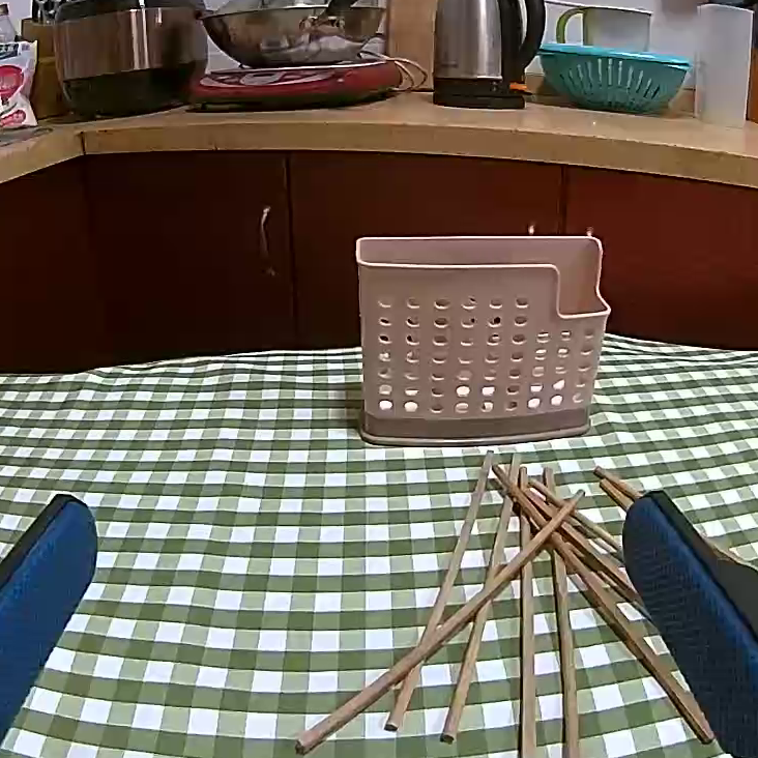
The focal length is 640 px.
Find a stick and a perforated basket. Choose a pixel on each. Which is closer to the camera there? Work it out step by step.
Stick: pixel (444, 633), depth ≈ 31.0 cm
Perforated basket: pixel (478, 333), depth ≈ 43.9 cm
Depths: 31.0 < 43.9
Closer: stick
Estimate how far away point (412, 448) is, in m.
0.47
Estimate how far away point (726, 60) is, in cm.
87.8
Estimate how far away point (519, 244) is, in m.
0.47
